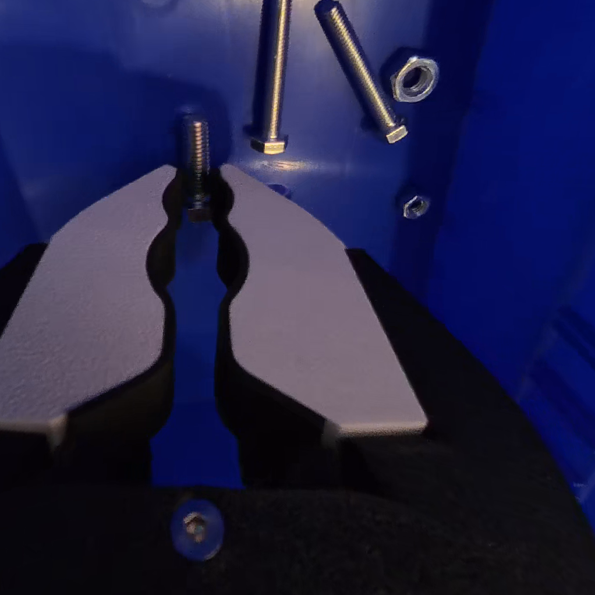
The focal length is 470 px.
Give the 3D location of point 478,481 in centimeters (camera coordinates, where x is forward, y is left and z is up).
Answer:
(7.0, -2.0, -2.1)

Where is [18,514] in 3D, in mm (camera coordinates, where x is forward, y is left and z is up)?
(51, 30, -23)

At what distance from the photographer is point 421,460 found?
70 mm

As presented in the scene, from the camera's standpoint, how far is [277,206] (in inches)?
4.25

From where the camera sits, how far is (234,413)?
7.8 centimetres

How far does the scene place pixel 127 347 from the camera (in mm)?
73

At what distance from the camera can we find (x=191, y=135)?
0.121 meters

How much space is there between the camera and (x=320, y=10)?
113 mm

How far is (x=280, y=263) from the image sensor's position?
0.094 meters

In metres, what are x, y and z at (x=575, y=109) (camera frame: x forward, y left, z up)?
(0.122, -0.065, 0.048)

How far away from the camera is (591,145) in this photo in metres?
0.123

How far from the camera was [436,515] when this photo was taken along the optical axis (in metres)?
0.065
